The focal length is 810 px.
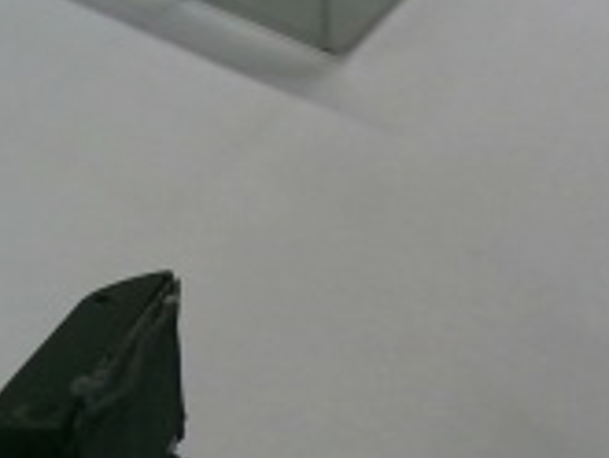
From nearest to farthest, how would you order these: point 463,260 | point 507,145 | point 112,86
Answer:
point 463,260, point 507,145, point 112,86

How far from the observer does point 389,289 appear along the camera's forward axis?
0.192 m

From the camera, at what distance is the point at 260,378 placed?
0.590 ft

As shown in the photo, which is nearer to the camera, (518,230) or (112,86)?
(518,230)

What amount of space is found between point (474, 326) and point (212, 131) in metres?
0.093

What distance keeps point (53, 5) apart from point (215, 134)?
0.084 meters

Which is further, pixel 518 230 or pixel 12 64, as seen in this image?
pixel 12 64

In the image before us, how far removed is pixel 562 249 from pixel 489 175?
2.9 centimetres

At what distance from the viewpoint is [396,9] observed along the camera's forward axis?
25.5 centimetres

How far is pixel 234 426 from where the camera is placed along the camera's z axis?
0.173 m

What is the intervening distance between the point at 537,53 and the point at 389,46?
0.145 feet

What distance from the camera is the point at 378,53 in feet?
0.799

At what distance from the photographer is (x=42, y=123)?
23.5 cm

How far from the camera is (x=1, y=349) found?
190mm

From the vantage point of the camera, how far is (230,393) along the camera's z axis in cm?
17.8

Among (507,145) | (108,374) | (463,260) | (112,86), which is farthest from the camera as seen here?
(112,86)

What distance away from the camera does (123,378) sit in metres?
0.078

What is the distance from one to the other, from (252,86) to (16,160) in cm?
6.9

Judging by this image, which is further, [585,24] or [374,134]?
[585,24]

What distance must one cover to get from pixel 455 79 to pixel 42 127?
0.119 meters

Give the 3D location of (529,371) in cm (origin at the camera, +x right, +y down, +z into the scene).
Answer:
(5.1, 3.2, 17.6)

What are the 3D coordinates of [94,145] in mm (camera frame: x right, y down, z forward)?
(-58, -23, 229)

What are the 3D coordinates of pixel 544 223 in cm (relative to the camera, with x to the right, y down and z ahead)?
(6.1, -0.1, 20.1)
